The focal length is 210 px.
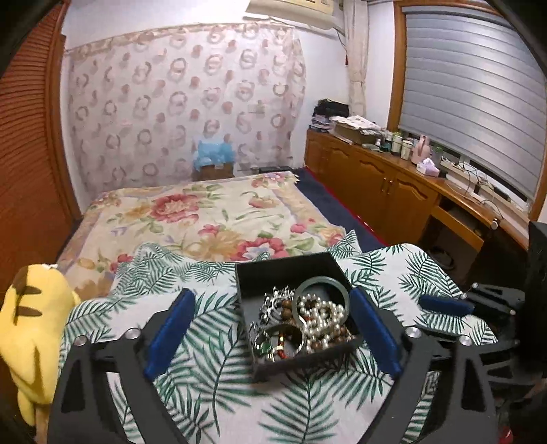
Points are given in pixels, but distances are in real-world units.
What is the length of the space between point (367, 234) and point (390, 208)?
0.606m

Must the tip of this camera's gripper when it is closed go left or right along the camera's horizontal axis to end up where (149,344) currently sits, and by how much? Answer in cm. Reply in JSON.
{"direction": "left", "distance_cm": 4.7}

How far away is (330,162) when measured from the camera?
6.111 feet

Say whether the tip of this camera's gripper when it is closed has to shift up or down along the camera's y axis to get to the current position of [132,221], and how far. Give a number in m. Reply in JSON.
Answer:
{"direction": "up", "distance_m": 0.091}

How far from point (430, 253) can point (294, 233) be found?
115.1 cm

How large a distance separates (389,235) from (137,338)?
63.03 inches

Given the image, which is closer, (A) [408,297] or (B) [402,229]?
(A) [408,297]

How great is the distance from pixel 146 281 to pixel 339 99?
7.830ft

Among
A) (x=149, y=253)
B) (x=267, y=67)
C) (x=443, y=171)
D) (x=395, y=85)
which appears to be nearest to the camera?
(x=149, y=253)

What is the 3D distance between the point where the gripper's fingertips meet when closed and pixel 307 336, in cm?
11.8

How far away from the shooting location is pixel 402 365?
0.052m

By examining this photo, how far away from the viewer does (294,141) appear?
2.105 m

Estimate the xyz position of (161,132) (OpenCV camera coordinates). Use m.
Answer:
(-1.005, -0.900, 1.534)

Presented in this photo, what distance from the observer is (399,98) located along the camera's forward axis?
1.367m

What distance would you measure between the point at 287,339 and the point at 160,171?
1979 mm

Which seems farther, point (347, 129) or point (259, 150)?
point (259, 150)

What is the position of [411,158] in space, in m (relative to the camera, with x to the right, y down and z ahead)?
(1.065, -0.569, 1.306)

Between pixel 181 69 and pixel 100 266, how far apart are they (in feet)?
5.563

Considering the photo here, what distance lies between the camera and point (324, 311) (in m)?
0.239

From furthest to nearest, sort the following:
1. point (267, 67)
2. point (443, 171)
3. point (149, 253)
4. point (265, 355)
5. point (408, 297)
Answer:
point (267, 67) > point (443, 171) > point (149, 253) > point (408, 297) > point (265, 355)

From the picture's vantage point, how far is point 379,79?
1.440 metres

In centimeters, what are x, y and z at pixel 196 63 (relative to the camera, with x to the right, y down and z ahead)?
(-67.5, -147.2, 130.0)

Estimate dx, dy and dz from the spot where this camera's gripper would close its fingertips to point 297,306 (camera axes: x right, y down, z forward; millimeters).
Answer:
(30, 58, 122)

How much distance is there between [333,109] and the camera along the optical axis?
177.9cm

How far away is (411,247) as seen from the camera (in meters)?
0.391

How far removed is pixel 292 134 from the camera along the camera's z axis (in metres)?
2.049

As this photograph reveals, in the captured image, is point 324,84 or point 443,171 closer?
point 443,171
